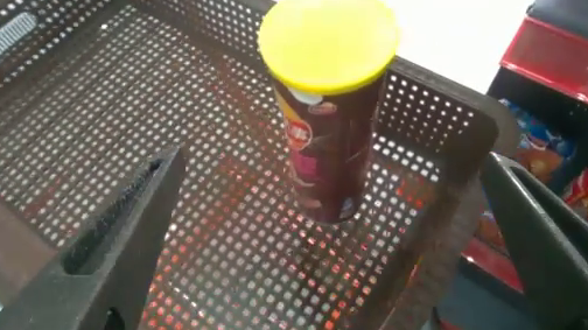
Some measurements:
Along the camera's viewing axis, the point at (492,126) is 333mm out.
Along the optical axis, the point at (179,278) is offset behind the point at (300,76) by 147mm.
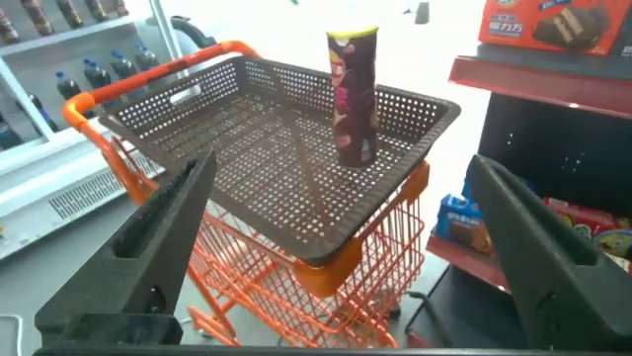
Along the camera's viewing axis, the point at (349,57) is 397mm out.
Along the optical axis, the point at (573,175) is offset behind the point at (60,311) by 584mm.
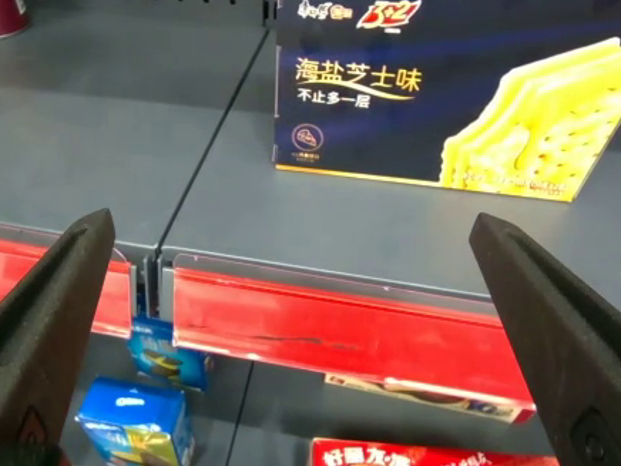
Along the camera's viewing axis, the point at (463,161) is 271mm out.
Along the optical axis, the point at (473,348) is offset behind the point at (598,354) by 138mm.
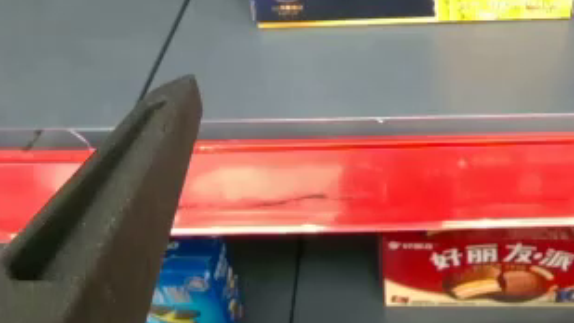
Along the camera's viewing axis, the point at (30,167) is 289mm out.
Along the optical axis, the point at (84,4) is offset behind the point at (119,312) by 270mm.
